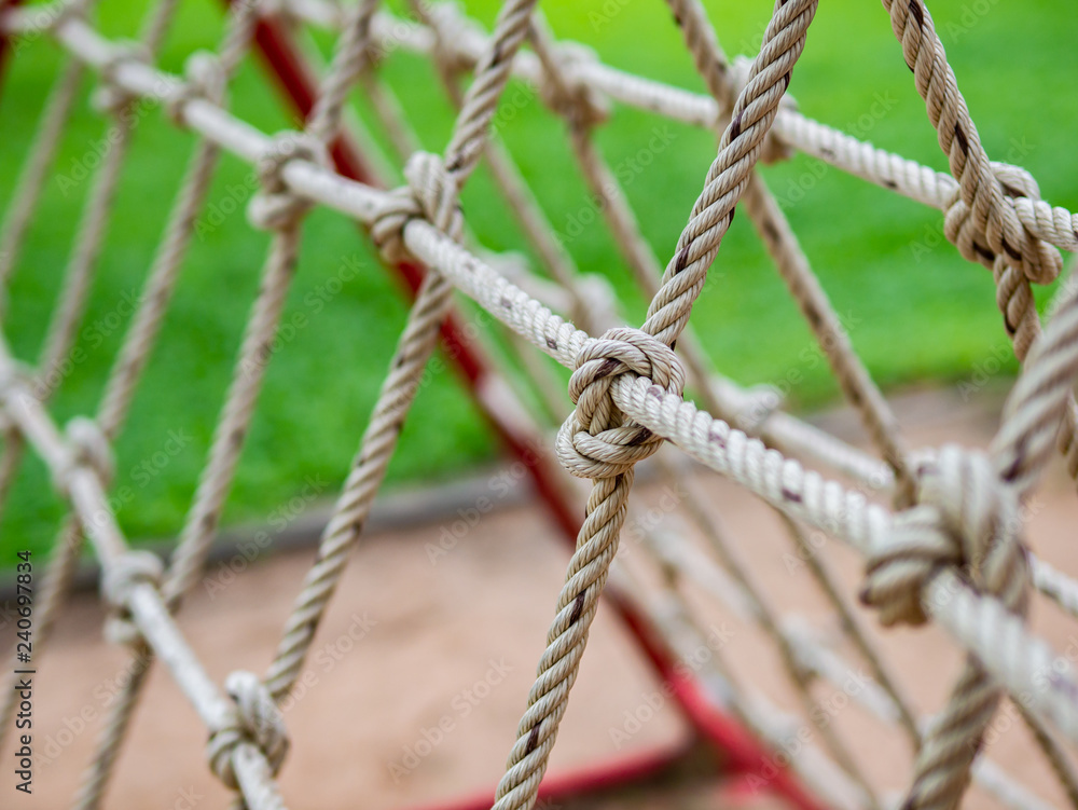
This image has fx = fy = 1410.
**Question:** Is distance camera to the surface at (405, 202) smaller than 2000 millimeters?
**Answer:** yes

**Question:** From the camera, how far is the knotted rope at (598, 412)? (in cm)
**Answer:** 62.8 centimeters

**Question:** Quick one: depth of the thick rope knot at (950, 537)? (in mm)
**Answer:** 504 millimeters

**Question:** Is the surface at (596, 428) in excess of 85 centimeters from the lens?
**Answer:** no

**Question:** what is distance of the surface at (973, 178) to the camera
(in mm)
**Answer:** 669 millimeters

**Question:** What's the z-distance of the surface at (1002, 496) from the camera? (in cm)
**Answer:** 49.6 centimeters

